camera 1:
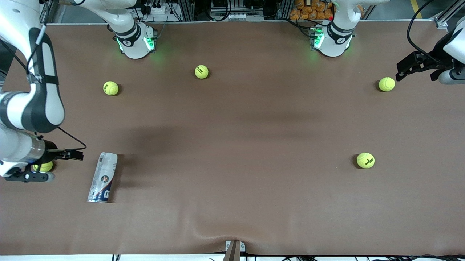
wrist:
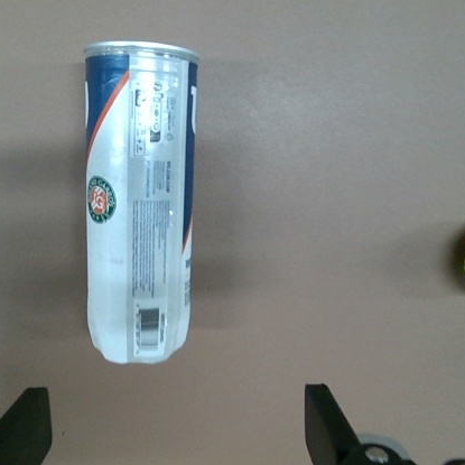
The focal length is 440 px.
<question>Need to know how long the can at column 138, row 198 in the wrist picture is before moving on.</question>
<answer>Roughly 8.2 inches</answer>
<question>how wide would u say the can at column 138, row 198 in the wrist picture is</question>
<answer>Roughly 2.8 inches</answer>
